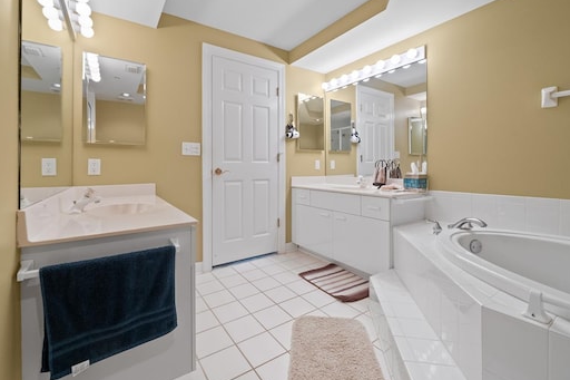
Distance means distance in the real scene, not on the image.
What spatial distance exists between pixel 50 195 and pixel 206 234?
1.33m

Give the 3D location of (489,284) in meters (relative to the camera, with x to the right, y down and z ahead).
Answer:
(0.84, 0.39, 1.12)

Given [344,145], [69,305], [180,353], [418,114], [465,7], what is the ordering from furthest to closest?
1. [344,145]
2. [418,114]
3. [465,7]
4. [180,353]
5. [69,305]

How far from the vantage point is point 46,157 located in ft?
4.01

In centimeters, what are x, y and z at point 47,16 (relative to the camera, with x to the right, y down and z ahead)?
(-118, -86, 115)

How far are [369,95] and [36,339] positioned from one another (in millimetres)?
3031

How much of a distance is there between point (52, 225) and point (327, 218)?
2.11m

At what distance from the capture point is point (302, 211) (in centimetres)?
292

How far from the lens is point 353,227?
2.31 metres

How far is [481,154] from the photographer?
6.43 ft

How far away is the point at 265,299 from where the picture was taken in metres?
1.99

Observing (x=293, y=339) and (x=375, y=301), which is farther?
(x=375, y=301)

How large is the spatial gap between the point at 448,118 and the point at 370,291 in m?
1.54

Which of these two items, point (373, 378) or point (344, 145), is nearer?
point (373, 378)

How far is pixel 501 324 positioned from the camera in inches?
37.1

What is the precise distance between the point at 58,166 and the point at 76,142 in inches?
17.7

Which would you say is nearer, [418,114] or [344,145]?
[418,114]

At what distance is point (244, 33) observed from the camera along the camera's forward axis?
255cm

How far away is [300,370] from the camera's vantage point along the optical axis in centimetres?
132

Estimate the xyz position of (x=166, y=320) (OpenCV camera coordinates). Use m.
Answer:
(-0.49, 0.52, 1.03)

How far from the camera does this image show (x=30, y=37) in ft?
3.11

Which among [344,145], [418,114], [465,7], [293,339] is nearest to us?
[293,339]

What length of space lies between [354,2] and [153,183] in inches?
91.6
